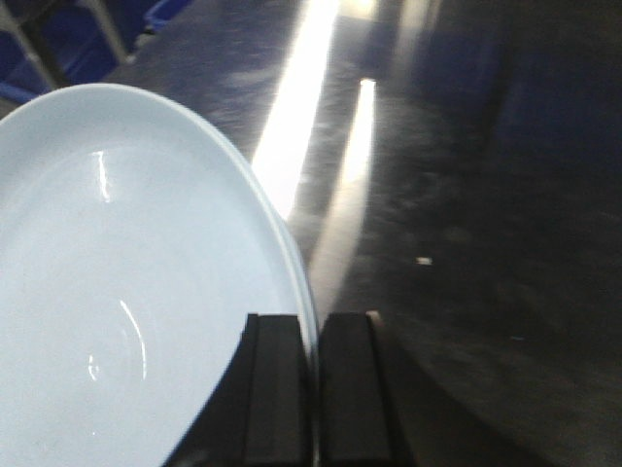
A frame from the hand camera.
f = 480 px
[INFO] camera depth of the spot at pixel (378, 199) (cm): 36.3
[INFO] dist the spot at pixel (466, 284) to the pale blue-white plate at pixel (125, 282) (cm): 22.2
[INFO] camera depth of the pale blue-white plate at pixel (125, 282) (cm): 17.0
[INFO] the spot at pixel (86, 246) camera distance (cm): 17.7
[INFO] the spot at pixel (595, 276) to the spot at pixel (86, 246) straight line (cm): 29.8
